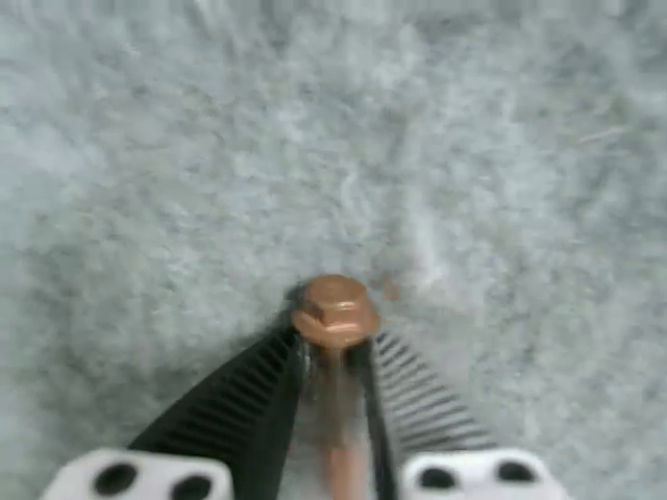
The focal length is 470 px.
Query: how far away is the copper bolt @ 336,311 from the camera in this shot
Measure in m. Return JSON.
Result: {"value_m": 0.110}
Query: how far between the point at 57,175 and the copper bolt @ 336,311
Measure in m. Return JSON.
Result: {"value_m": 0.072}
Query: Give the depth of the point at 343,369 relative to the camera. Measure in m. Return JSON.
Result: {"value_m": 0.117}
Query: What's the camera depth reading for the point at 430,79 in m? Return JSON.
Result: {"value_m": 0.101}
